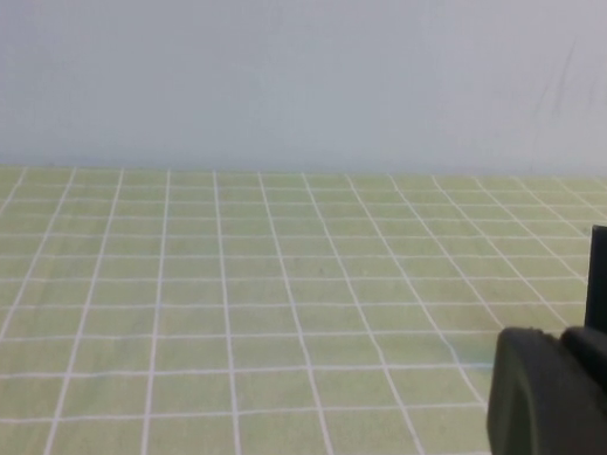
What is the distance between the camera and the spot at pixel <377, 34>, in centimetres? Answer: Approx. 73.7 cm
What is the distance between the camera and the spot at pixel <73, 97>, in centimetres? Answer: Approx. 72.9 cm
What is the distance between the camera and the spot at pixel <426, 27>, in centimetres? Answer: Approx. 74.0 cm
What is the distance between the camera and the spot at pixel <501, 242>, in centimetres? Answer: Approx. 65.4 cm
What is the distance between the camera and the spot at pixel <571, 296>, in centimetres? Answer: Approx. 56.3 cm
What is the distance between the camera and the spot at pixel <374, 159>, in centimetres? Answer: Approx. 80.4 cm
